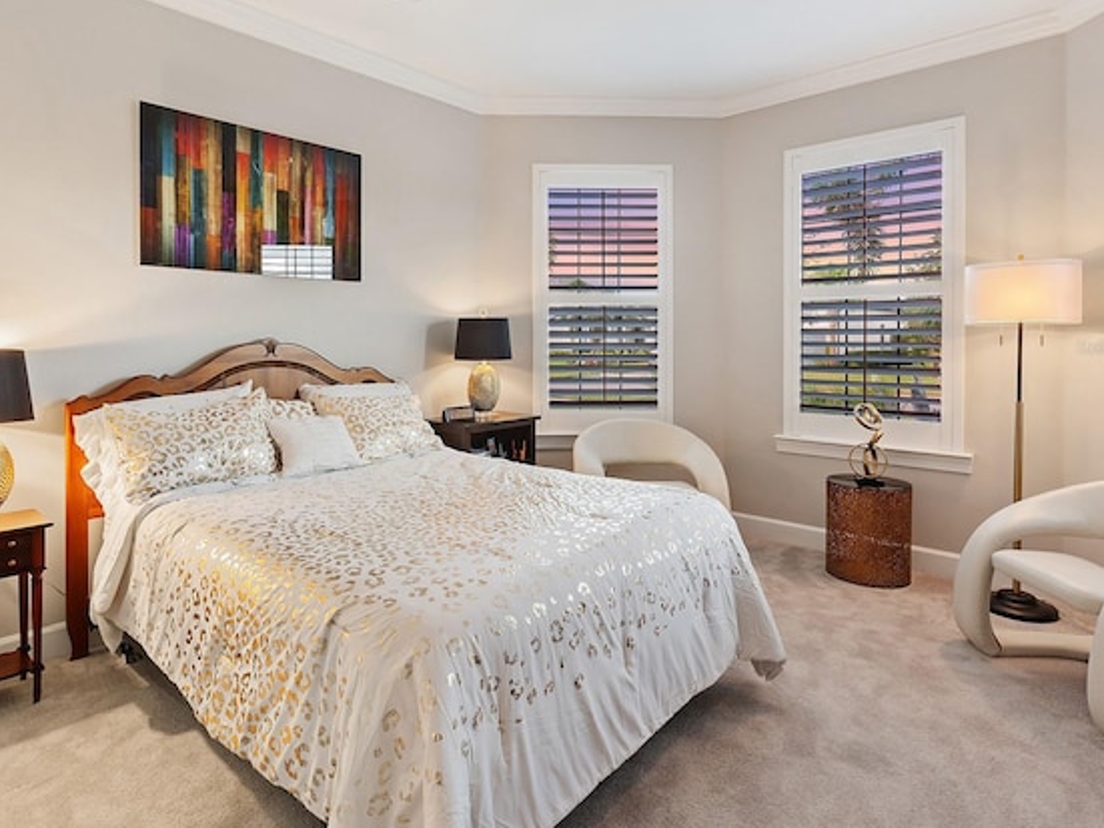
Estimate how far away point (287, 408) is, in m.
3.146
